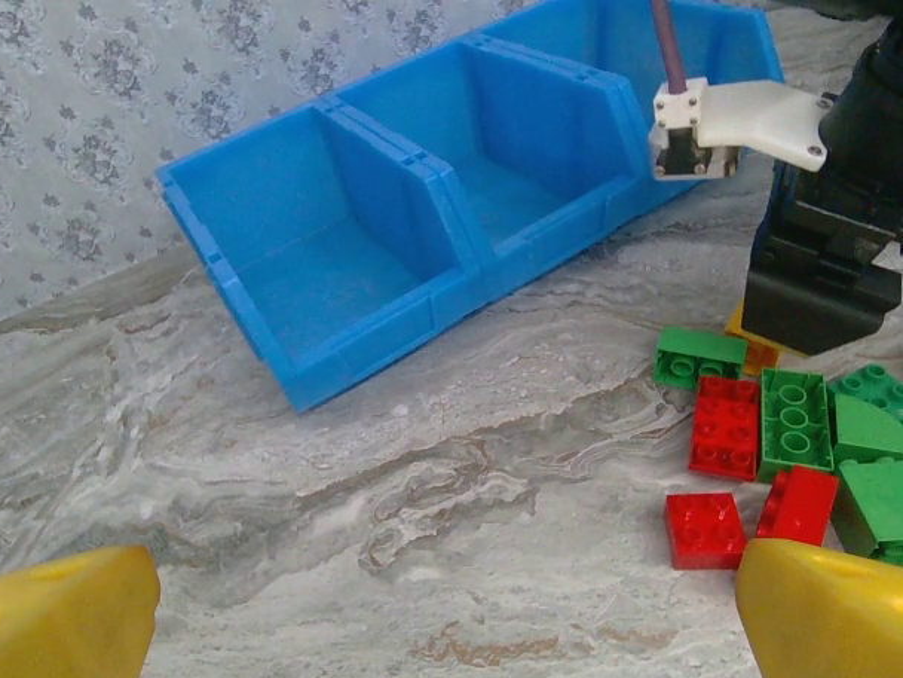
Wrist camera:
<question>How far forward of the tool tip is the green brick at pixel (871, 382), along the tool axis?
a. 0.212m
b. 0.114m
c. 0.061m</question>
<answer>a</answer>
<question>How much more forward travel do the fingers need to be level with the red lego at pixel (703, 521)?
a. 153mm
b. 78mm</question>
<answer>a</answer>
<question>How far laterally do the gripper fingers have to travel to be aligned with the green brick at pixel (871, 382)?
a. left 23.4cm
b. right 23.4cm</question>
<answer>b</answer>
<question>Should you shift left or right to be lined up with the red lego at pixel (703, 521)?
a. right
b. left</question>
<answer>a</answer>
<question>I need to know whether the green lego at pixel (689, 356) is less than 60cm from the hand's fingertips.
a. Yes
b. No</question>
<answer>a</answer>
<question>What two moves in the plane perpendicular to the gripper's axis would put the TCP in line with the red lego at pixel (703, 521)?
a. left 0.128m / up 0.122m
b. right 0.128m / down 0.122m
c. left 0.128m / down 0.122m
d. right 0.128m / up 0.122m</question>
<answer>b</answer>
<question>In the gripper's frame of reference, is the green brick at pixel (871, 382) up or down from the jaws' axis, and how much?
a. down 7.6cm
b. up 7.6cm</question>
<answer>a</answer>
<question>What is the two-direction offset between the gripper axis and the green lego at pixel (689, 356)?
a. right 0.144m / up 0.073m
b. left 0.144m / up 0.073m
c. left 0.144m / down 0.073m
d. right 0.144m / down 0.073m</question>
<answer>d</answer>
